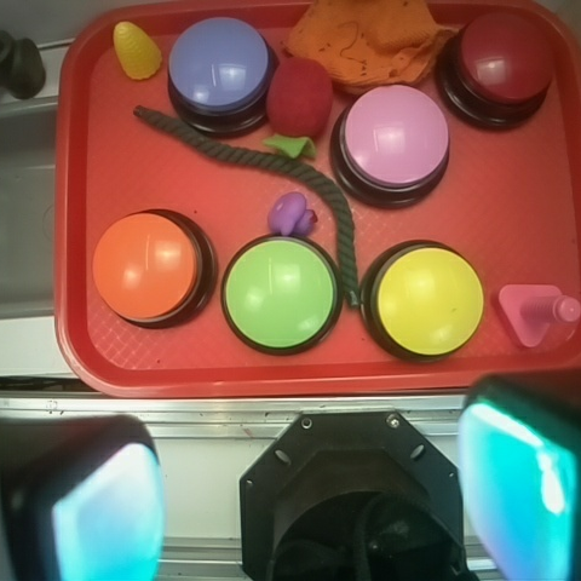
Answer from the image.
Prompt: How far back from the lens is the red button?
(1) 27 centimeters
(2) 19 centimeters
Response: 1

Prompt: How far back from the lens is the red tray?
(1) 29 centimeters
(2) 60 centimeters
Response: 1

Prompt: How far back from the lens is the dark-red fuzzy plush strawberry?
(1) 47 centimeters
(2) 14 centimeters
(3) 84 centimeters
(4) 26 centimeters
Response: 4

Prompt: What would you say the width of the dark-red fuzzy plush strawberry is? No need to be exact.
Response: 4 centimeters.

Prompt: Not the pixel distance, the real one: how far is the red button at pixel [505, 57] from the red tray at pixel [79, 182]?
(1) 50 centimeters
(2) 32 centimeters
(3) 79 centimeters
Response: 2

